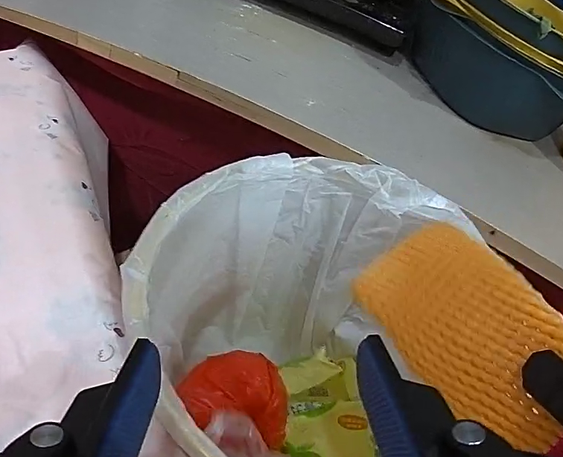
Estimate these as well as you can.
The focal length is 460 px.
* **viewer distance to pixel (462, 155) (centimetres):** 39.0
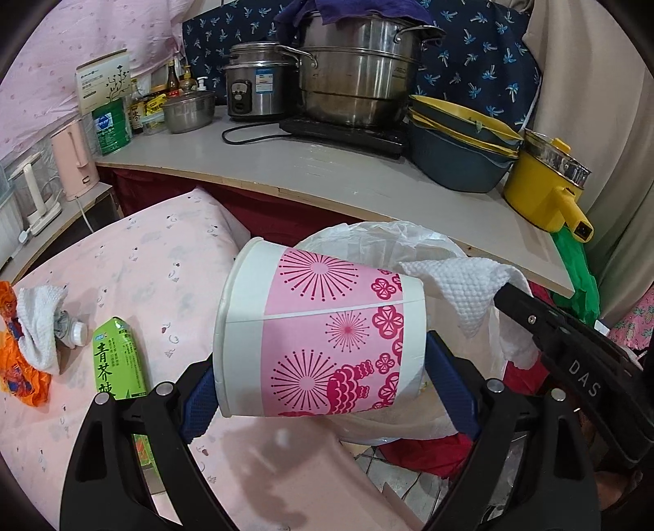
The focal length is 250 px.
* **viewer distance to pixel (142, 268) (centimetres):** 26.3
